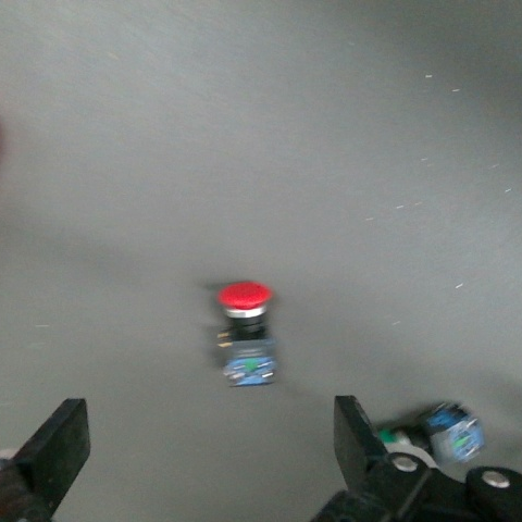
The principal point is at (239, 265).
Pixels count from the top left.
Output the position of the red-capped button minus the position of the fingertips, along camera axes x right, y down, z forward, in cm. (1.8, -4.0, 16.3)
